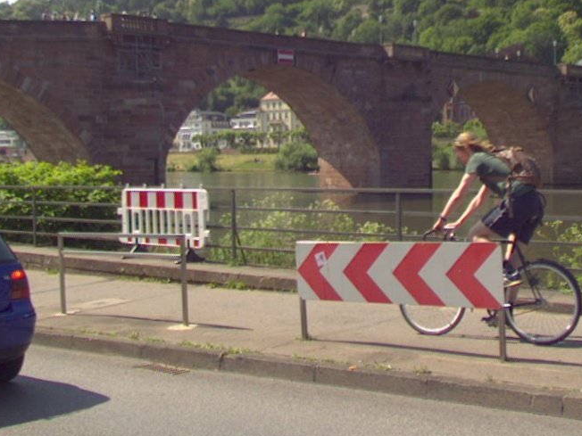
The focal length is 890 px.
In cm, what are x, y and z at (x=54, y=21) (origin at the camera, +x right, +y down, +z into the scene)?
(-1529, -1241, 5765)

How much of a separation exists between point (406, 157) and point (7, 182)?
59707 millimetres

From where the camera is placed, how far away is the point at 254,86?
77.5m

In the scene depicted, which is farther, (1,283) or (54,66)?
(54,66)

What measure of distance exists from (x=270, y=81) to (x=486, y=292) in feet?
227

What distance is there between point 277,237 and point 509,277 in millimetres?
8022

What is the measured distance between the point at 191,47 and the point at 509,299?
59.2 m

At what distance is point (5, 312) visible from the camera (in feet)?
20.6

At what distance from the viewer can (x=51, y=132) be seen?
59.3 meters

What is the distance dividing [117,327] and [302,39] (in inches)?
2550

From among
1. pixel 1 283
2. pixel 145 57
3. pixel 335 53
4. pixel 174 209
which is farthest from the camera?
pixel 335 53

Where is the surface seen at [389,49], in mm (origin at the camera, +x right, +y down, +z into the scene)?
(8572, -14196, 76383)

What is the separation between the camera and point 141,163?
59581 millimetres

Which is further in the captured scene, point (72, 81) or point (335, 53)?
point (335, 53)

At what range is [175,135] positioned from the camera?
63.7m

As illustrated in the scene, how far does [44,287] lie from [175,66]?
2290 inches

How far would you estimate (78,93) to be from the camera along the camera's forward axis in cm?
5857

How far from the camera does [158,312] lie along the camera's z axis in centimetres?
1035

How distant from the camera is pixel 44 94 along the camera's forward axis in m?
57.0

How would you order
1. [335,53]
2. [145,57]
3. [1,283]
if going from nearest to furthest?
[1,283] < [145,57] < [335,53]

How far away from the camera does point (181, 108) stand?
210 ft

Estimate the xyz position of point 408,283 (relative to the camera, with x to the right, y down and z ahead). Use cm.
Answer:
(96, 52, 725)
